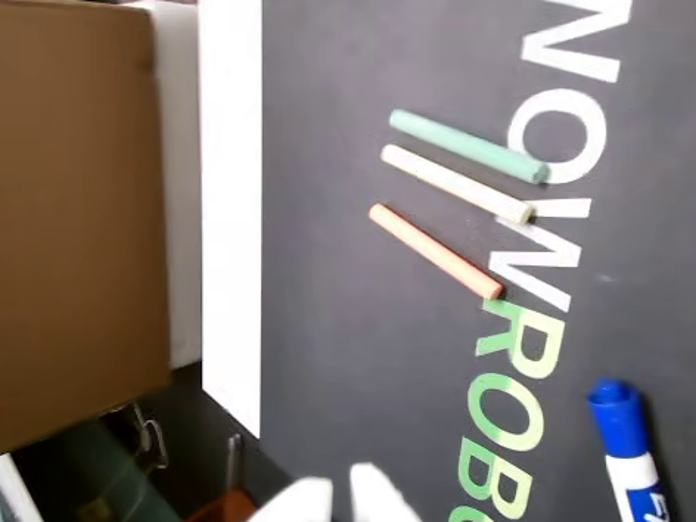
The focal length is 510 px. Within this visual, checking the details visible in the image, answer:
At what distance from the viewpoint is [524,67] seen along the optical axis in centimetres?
21.7

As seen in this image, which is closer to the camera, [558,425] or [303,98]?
[558,425]

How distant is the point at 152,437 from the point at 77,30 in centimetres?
191.3

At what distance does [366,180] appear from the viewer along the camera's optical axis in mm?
287

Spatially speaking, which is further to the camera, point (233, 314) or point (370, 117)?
point (233, 314)

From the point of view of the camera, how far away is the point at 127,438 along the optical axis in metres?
2.17

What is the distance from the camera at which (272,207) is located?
0.35 metres

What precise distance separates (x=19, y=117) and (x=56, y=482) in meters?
2.06

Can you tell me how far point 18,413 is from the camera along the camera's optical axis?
0.46 m

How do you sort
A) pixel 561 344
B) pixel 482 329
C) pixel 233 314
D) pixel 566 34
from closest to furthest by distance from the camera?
1. pixel 566 34
2. pixel 561 344
3. pixel 482 329
4. pixel 233 314

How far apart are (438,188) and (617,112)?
0.273ft

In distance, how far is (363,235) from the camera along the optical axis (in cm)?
29.7

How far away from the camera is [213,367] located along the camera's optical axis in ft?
1.48

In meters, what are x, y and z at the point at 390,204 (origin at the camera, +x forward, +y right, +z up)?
(0.280, 0.023, 0.031)

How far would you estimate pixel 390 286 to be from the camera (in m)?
0.29

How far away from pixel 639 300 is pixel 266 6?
260mm

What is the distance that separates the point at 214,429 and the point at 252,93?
1.51 meters

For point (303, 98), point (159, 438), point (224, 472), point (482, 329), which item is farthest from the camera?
point (159, 438)

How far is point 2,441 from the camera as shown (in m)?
0.46

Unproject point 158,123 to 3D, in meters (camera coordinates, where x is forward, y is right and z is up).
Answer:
(0.469, -0.177, 0.129)

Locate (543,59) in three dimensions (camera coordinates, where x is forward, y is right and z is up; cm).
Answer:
(21.2, 7.9, 8.2)

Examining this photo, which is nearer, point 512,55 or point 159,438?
point 512,55

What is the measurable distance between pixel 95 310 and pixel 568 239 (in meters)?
0.43
